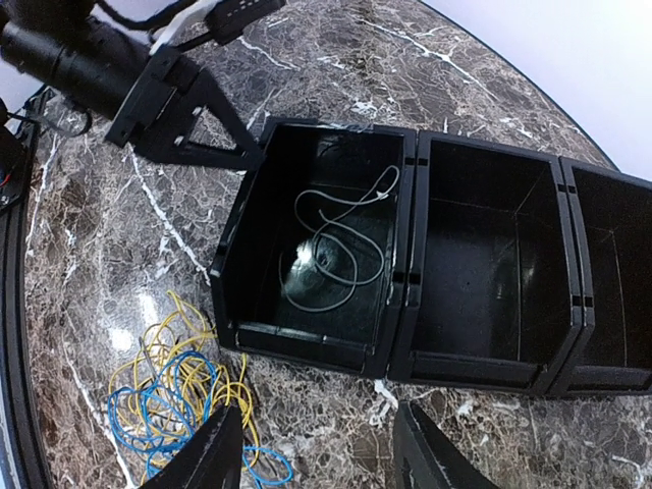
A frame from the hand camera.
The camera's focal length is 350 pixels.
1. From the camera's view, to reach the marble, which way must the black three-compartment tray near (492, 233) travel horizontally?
left
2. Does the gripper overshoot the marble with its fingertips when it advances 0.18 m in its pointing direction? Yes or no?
no
